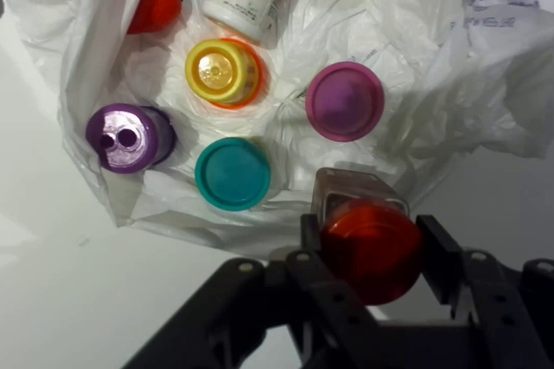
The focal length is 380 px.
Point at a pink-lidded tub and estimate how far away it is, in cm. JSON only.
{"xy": [344, 101], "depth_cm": 24.6}
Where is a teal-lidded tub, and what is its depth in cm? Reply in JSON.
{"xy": [233, 175], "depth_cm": 25.5}
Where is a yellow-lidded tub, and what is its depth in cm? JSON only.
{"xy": [216, 70], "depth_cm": 23.5}
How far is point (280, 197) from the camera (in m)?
0.302
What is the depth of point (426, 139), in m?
0.255
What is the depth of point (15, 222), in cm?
31.8
